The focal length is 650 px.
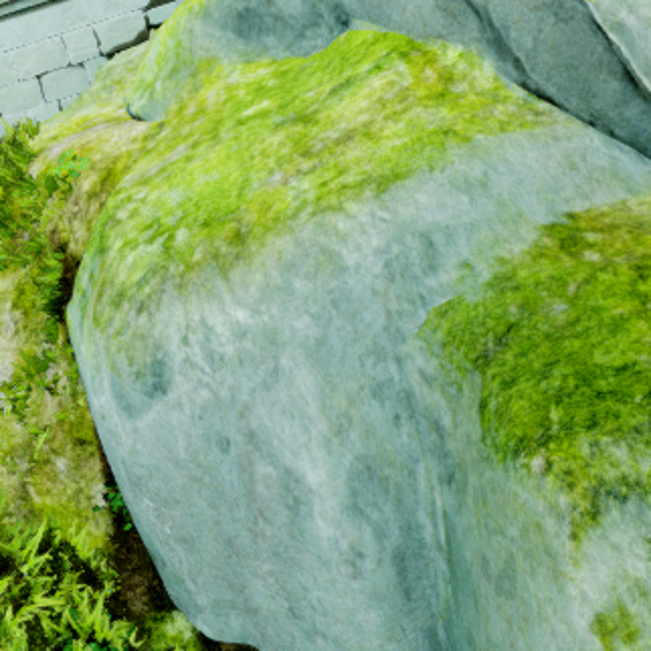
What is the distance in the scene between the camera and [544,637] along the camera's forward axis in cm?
295

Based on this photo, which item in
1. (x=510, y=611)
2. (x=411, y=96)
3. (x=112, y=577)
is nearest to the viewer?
(x=510, y=611)

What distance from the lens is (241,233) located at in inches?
159

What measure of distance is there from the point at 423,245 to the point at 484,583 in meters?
1.71

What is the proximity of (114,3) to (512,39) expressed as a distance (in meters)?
6.90

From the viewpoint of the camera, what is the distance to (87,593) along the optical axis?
15.0 feet

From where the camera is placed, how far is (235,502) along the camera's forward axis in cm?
410

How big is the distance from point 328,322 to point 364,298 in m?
0.25

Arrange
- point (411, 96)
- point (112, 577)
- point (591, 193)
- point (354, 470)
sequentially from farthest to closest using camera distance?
point (112, 577) → point (411, 96) → point (591, 193) → point (354, 470)

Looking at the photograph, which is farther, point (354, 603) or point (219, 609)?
point (219, 609)

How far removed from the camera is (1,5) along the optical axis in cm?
839

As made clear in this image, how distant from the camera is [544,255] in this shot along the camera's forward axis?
150 inches

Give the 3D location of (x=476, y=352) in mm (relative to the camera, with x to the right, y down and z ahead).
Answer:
(753, 111, 3528)

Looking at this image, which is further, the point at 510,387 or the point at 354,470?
the point at 354,470

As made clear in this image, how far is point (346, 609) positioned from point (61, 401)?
2895 mm

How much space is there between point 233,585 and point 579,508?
243 centimetres

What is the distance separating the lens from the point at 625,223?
3.90 metres

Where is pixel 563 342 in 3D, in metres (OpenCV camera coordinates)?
(1.12, 0.05, 3.35)

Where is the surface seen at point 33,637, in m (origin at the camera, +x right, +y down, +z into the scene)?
(-1.96, 2.04, 4.41)

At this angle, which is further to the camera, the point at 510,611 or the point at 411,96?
the point at 411,96

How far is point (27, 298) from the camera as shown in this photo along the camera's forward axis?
5.79 meters

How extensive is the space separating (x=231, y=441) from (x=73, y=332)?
6.68ft

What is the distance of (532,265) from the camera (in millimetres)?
3755
